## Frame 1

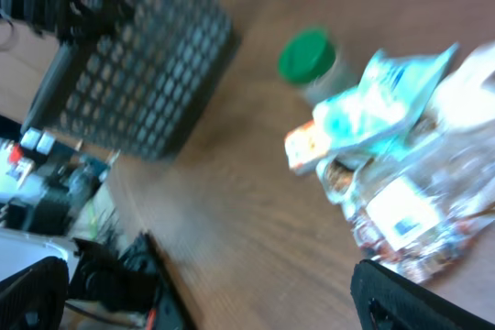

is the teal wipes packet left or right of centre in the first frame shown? Right.
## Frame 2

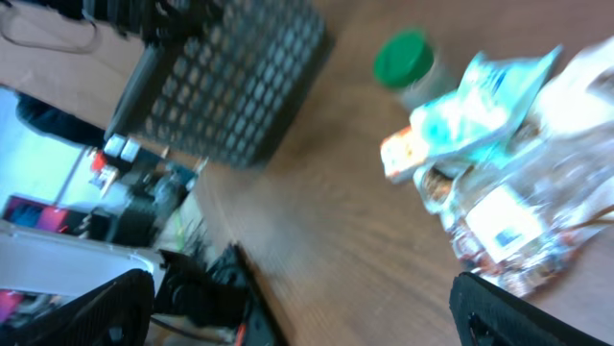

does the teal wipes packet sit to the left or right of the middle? Right.
